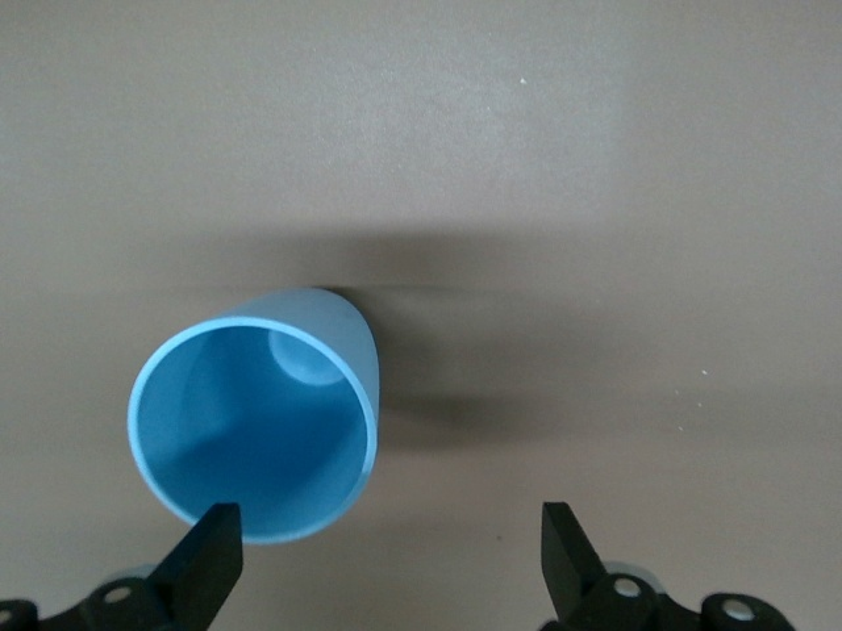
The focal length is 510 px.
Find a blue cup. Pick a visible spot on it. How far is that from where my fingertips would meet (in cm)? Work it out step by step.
Where the fingertips would meet: pixel (393, 513), depth ≈ 16.4 cm
Blue cup: pixel (253, 406), depth ≈ 24.1 cm
Forward = object depth − fingertip depth = 24.1 − 16.4 = 7.7 cm
Right of the fingertips ≈ -7.1 cm
Down from the fingertips ≈ -2.2 cm
Total distance = √(forward² + right² + down²) = √(7.7² + (-7.1)² + (-2.2)²) = 10.7 cm
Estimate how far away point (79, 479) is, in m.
0.283
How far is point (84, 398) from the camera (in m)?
0.270
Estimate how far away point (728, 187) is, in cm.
24.3
